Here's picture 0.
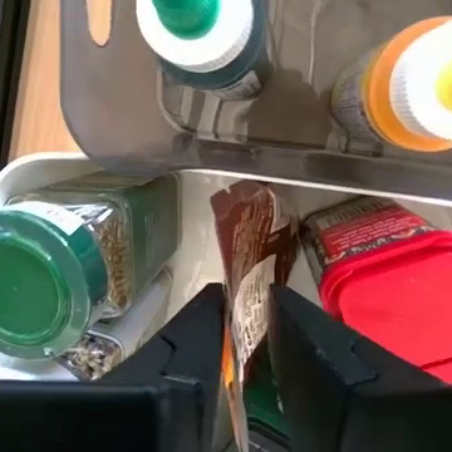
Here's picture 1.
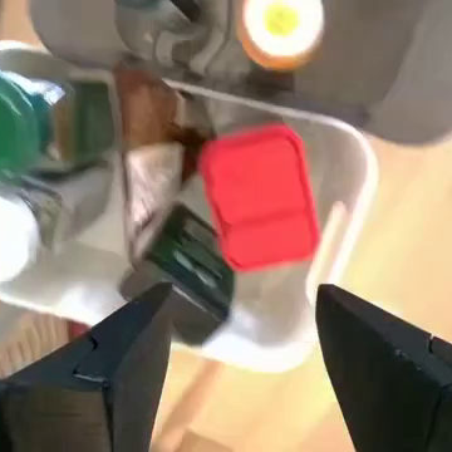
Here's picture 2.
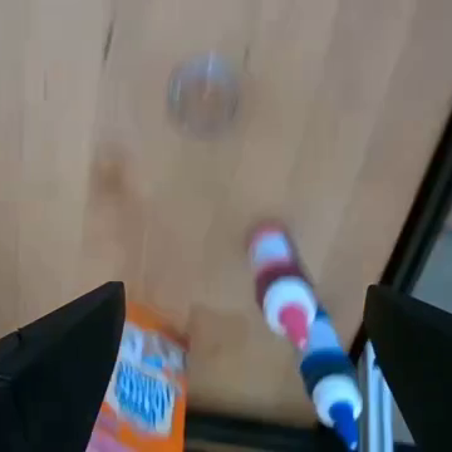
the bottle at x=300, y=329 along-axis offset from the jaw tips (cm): 8.2
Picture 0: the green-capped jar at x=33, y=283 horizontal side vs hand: left
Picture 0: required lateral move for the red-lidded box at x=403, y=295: right
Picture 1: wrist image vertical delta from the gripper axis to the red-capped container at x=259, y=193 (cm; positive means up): +0.7
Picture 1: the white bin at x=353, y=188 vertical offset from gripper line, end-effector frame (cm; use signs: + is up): +0.7
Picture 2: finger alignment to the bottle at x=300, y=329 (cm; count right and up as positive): (+3.8, -6.4)
